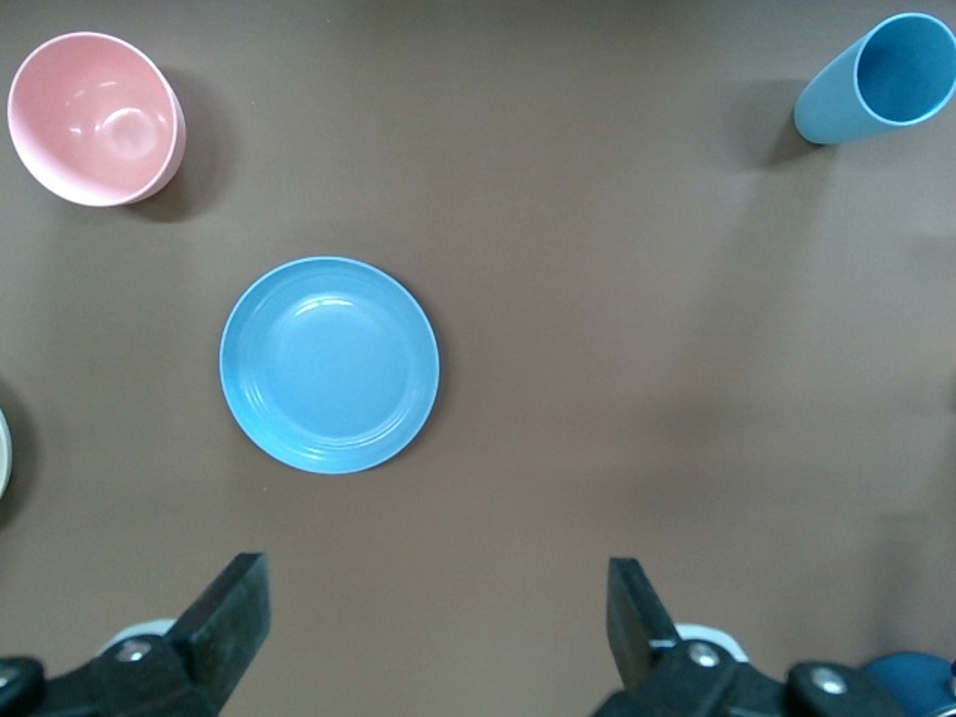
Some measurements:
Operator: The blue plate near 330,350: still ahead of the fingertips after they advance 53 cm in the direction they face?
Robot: Nope.
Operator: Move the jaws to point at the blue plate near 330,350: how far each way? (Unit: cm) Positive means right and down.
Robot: -12.5, -2.6
